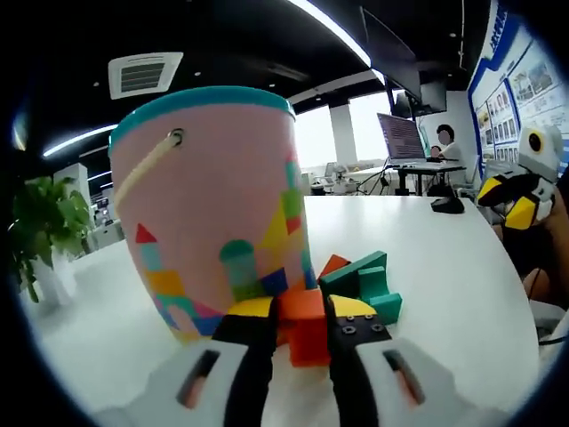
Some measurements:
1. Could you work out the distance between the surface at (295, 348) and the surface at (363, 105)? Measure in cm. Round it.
504 cm.
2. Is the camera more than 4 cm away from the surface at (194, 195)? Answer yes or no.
Yes.
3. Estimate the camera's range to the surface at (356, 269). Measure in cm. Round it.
19 cm.
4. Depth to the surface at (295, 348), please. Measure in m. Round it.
0.09 m.
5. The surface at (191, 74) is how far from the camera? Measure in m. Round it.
1.96 m.
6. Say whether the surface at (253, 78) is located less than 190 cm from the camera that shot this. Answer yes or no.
No.
